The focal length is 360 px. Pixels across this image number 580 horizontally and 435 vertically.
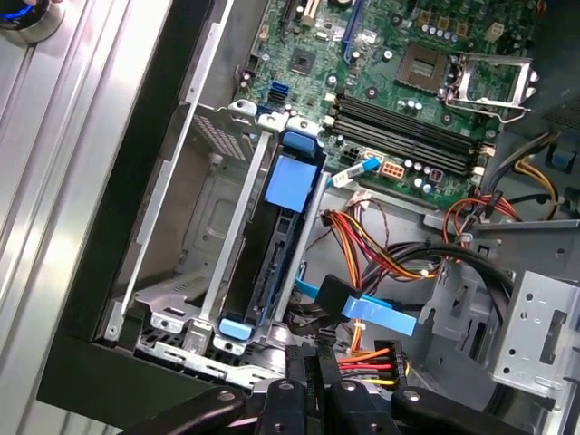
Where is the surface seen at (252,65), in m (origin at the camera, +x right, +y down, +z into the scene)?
(-0.035, -0.144, 0.328)

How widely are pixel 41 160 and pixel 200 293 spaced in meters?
0.232

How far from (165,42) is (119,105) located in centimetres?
20.7

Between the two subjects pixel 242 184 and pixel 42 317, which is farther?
pixel 242 184

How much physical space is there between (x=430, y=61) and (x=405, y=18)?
0.157 ft

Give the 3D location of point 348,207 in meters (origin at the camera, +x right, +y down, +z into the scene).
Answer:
(0.054, -0.013, 0.334)

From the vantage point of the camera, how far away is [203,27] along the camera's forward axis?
0.179 m

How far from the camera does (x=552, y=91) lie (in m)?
0.285

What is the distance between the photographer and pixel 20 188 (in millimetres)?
348

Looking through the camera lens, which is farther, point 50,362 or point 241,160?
point 241,160

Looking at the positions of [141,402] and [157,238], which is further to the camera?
[157,238]

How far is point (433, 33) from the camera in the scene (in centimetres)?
33.3

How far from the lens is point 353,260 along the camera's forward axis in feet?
0.907

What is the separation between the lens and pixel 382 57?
0.334 m

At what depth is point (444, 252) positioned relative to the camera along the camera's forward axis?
283 mm

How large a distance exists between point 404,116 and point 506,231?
0.437ft

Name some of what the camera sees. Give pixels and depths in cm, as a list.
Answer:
- motherboard (408, 82): 33.3 cm

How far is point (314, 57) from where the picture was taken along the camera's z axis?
33.5 centimetres
